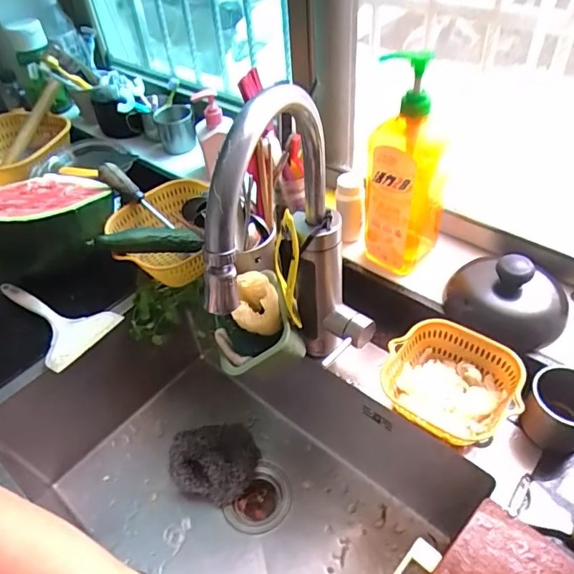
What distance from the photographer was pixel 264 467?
30.59 inches

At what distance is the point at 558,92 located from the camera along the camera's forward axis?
29.04 inches

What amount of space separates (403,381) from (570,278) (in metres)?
0.267

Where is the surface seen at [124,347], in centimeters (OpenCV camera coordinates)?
(-25.6, 9.5, 75.7)

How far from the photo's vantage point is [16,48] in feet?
3.432

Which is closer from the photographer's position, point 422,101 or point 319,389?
point 422,101

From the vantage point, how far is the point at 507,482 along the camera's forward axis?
56.4cm

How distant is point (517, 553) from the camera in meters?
0.456

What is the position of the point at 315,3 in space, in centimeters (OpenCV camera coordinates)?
(3.8, -37.8, 64.2)

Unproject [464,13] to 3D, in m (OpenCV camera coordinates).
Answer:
(0.300, -0.460, 0.811)

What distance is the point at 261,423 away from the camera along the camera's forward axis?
832 mm

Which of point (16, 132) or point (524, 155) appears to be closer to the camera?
point (524, 155)

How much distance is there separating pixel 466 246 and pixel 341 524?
457mm

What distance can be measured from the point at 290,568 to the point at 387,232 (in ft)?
1.601

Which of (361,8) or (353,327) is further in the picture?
(361,8)

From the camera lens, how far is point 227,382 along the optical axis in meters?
0.871

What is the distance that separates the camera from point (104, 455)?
2.621ft

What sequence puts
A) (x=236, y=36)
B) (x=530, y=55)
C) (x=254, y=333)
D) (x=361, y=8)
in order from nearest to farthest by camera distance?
(x=254, y=333)
(x=530, y=55)
(x=361, y=8)
(x=236, y=36)

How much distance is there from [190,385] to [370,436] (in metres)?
0.337

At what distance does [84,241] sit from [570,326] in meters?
0.666

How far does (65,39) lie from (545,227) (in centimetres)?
109.0

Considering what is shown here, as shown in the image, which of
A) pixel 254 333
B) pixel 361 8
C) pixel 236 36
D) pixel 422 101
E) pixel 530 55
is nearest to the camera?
pixel 422 101

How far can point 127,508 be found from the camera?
0.739 m
